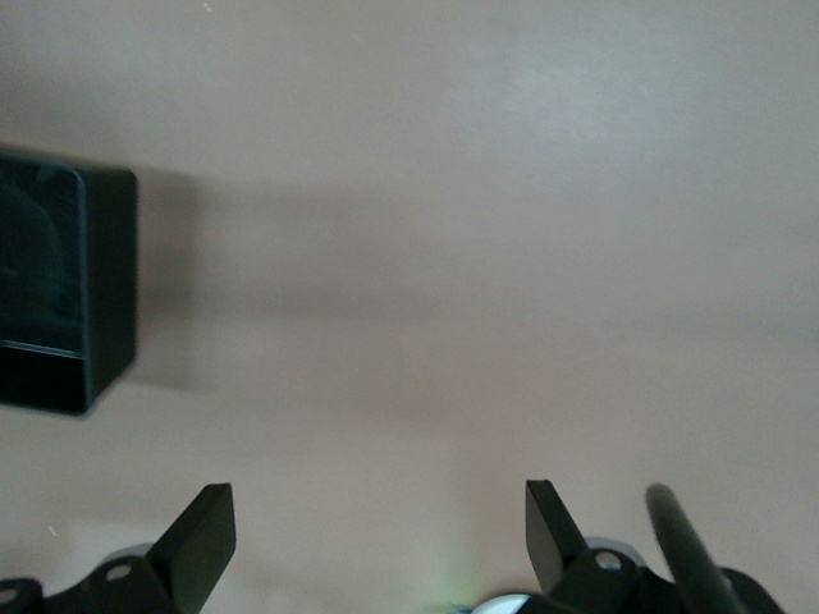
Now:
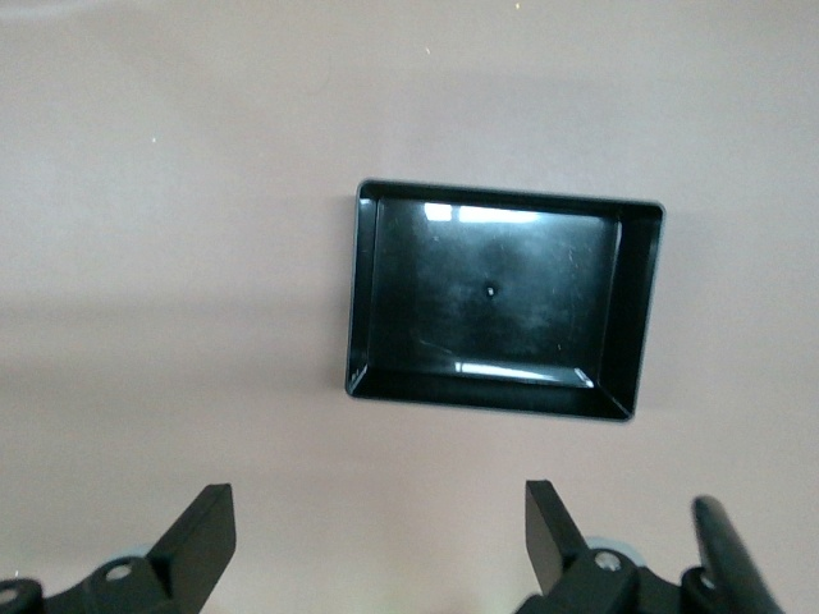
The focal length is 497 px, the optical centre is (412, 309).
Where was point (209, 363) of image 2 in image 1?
[278, 307]
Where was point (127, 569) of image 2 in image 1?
on the gripper
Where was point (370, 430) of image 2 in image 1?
[469, 389]
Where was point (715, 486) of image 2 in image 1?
out of view
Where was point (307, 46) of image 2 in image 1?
out of view
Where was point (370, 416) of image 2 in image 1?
[471, 373]
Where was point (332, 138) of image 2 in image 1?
[456, 19]
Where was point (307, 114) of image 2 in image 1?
out of view
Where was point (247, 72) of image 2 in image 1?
out of view
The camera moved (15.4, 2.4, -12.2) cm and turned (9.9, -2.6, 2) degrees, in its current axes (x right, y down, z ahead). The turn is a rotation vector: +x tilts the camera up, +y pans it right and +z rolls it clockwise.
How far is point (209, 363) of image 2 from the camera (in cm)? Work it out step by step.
Match in image 1: (278, 307)
Lens distortion: small
With the camera's turn undone = (278, 307) rotated by (-9.9, 2.6, -2) degrees = (302, 398)
Parallax in x = 302 - 209 = 93 px
Pixels from centre = 302 - 412 = -110 px
Depth = (focal length · move right - pixels from centre · move ahead) / parallax = (497 · 15.4 - (-110) · (-12.2)) / 93 = (7653.8 - 1342) / 93 = 6311.8 / 93 = 67.9 cm
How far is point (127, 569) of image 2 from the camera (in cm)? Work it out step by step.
Match in image 1: it moves with the camera, so can't triangulate
Depth by eye ≈ 10.3 cm
